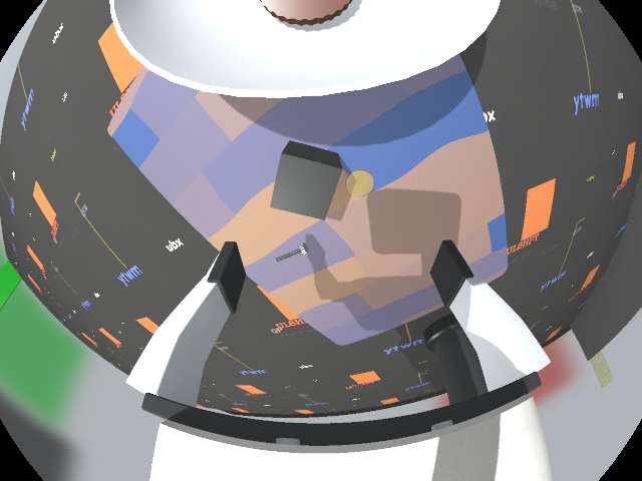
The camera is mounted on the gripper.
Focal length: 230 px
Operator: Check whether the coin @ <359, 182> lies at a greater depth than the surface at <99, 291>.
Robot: no
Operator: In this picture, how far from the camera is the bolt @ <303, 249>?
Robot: 19.6 cm
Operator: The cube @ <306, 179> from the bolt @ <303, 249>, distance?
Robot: 7.9 cm
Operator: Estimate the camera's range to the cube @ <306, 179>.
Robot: 13.0 cm
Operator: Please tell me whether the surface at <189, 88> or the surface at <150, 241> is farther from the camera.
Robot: the surface at <150, 241>
